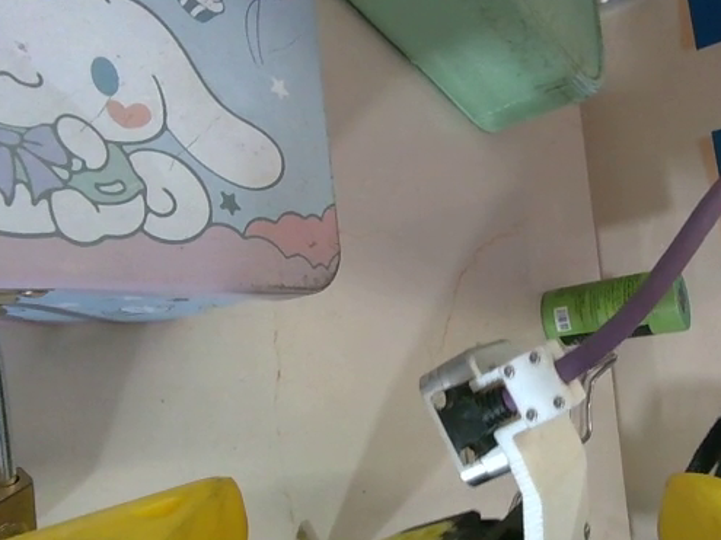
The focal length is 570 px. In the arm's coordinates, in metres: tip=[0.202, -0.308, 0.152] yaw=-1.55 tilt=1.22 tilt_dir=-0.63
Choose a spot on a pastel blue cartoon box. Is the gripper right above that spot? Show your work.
Pastel blue cartoon box: pixel (136, 104)
Going straight down, the gripper lands at: (47, 506)
Offset right in the picture ≈ -0.035 m (as if seen from straight overhead; perspective puts the point's pixel right of the landing spot)
Offset up in the picture ≈ 0.082 m
Picture right, in the arm's axes = (cos(yaw), sin(yaw)) = (cos(-1.55), sin(-1.55)) = (0.021, -1.000)
Picture up, in the arm's axes = (-sin(yaw), cos(yaw)) = (1.000, 0.021)
Move = offset right · picture right + offset up · picture up = -0.035 · (0.021, -1.000) + 0.082 · (1.000, 0.021) = (0.081, 0.037) m
New position = tip + move = (0.202, -0.308) + (0.081, 0.037) = (0.283, -0.271) m
Distance to move = √(0.081² + 0.037²) = 0.089 m
Lined up (within 0.02 m)? 0.089 ≥ 0.02, so no
